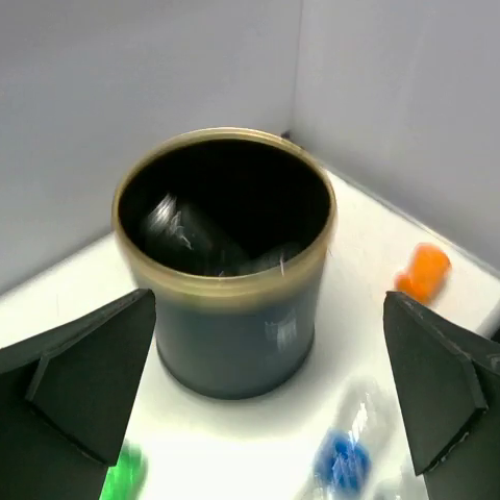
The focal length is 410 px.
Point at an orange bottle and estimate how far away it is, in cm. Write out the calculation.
Pixel: (422, 280)
Edges: (411, 264), (441, 284)
Size in pixels = sqrt((441 - 411)^2 + (284 - 264)^2) = 36 px
Actual size ≈ 5.9 cm
Depth = focal length * actual size / size in pixels = 410 * 5.9 / 36 = 67.2 cm
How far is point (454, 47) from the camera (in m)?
0.614
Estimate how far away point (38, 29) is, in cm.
47.8
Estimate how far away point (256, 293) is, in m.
0.374
